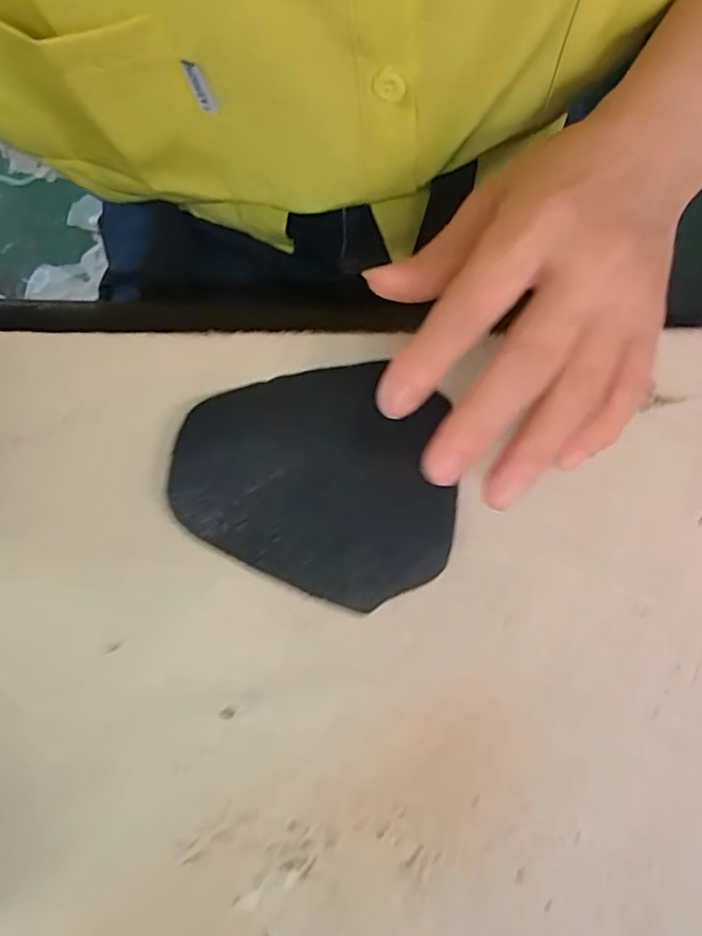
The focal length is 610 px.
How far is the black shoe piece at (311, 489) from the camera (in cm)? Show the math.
Edges: (165, 487), (457, 487)
Real size ≈ 10.6 cm
Size in pixels = 457 - 165 = 292 px
Depth = focal length × real size / size in pixels = 610 × 10.6 / 292 = 22.1 cm
